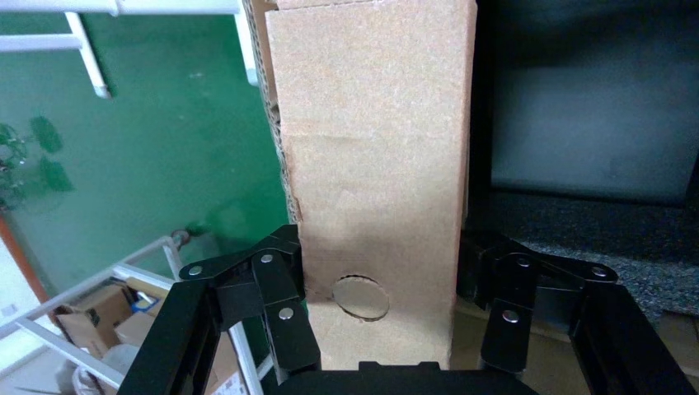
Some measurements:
Along the viewing direction, how far away is the small cardboard box at pixel x=375, y=164 in millimetres? Tell me briefly. (Use "not visible" if it's out of view.) -> Somewhere near 116 mm.
Guess how far the spot at x=454, y=155 is from the lens. Answer in millimetres. Tell me briefly. -> Somewhere near 109 mm.
The spot at x=640, y=85 or the spot at x=387, y=169: which one is farther away from the camera? Tell me briefly. -> That's the spot at x=640, y=85.
